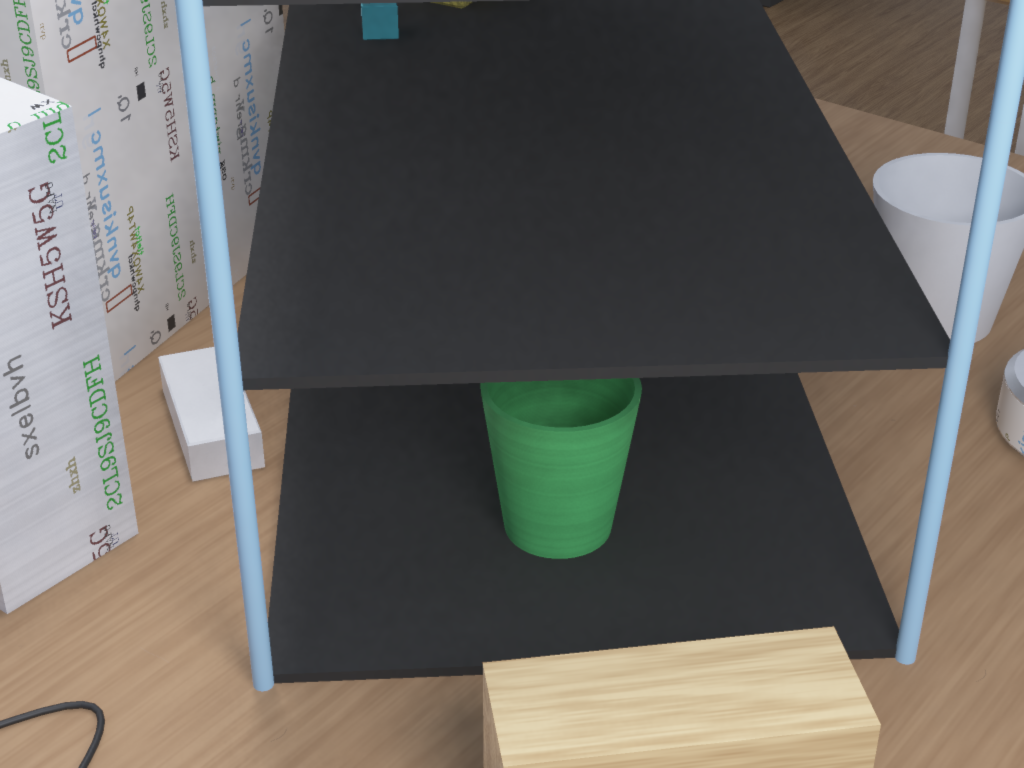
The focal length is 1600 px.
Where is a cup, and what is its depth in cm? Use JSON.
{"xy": [560, 465], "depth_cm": 68.4}
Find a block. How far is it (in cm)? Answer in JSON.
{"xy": [379, 21], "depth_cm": 85.9}
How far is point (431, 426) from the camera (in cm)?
81.0
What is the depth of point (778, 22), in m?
3.35
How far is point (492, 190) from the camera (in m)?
0.71
